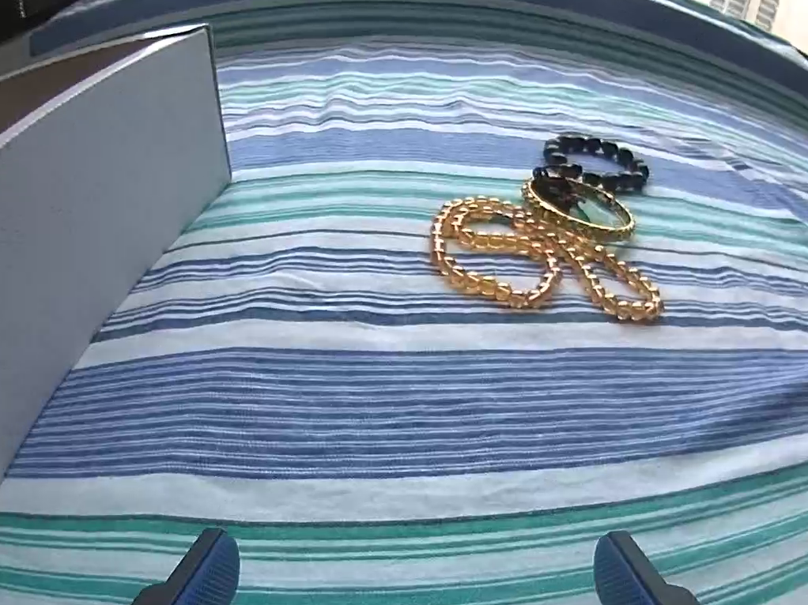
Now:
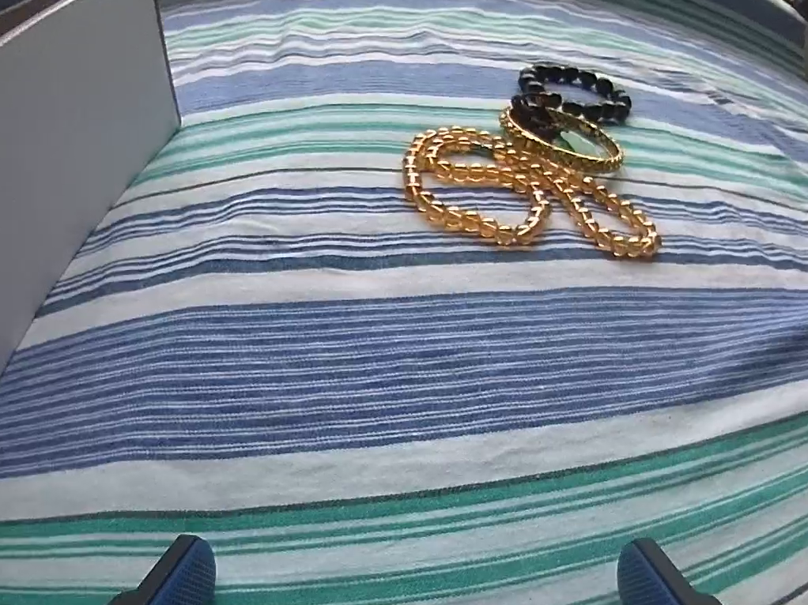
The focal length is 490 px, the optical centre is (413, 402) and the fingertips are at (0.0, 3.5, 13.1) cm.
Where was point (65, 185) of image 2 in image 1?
[126, 226]
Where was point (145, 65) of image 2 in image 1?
[200, 122]
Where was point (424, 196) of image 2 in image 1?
[447, 261]
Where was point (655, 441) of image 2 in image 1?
[643, 487]
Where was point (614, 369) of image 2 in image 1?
[609, 422]
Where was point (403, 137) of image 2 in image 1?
[433, 205]
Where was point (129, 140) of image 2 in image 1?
[184, 190]
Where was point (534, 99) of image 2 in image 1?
[554, 170]
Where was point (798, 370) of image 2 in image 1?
[792, 425]
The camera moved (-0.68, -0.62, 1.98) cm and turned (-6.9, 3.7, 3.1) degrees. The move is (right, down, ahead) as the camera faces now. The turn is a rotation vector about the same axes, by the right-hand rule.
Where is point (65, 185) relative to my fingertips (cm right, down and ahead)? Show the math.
Same point in image 1: (126, 226)
Lens distortion: too large to triangulate
Estimated depth ~ 14.4 cm
Right of the camera ~ -13.9 cm
Down from the camera ~ -8.7 cm
From the fingertips = (right, down, depth) - fingertips = (-13.9, -8.7, 14.4) - (0.0, 3.5, 13.1) = (-13.9, -12.2, 1.3) cm
Would the fingertips close on that exact spot? no
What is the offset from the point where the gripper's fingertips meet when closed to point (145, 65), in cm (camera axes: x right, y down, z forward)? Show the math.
Same point in image 1: (200, 122)
Lens distortion: too large to triangulate
Estimated depth ~ 16.2 cm
Right of the camera ~ -12.5 cm
Down from the camera ~ -15.8 cm
From the fingertips = (right, down, depth) - fingertips = (-12.5, -15.8, 16.2) - (0.0, 3.5, 13.1) = (-12.5, -19.3, 3.1) cm
Would the fingertips close on that exact spot? no
